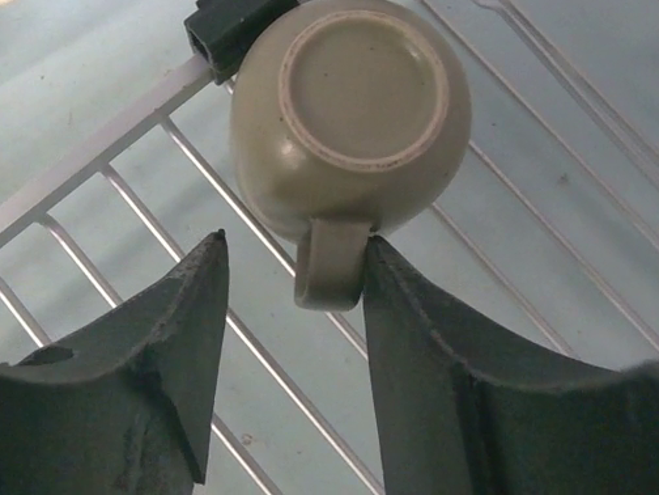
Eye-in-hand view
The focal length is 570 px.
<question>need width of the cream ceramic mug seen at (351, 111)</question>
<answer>Roughly 0.056 meters.</answer>
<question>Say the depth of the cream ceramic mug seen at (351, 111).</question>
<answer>Roughly 0.130 meters.</answer>
